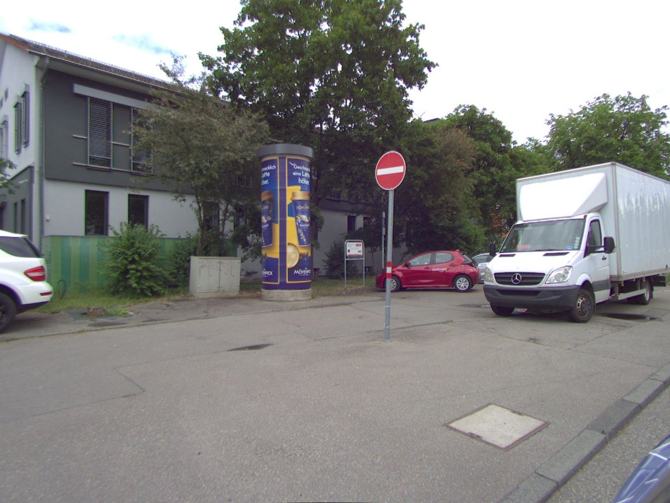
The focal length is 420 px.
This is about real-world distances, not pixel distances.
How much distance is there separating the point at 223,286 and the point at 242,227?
4.08 meters

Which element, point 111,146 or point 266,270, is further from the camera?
point 111,146

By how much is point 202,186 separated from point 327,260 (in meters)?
8.91

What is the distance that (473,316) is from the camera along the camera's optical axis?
9188 mm

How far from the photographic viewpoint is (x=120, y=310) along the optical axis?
30.7ft

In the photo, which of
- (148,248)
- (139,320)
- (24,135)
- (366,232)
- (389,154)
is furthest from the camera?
(366,232)

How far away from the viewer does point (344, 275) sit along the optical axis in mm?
20205

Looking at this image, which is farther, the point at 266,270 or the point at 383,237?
the point at 383,237

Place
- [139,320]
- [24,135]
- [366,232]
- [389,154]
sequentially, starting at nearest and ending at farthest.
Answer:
1. [389,154]
2. [139,320]
3. [24,135]
4. [366,232]

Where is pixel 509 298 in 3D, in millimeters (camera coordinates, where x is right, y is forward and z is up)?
(3681, 8832, -950)

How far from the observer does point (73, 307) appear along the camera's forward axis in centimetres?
975

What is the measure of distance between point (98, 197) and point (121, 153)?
8.36 feet

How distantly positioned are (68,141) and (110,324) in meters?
9.51

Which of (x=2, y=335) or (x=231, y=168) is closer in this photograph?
(x=2, y=335)

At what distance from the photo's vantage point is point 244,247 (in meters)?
16.2

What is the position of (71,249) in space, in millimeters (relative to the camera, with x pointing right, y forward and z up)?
(-7829, 12248, 69)

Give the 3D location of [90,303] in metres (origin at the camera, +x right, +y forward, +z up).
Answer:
(-5.95, 10.03, -1.21)

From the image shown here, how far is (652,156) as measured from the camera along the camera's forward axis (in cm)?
4153

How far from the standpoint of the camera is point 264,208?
11618 mm

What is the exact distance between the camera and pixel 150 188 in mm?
16633

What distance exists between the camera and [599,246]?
924cm

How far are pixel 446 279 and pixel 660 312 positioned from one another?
623 centimetres

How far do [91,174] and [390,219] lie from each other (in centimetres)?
1251
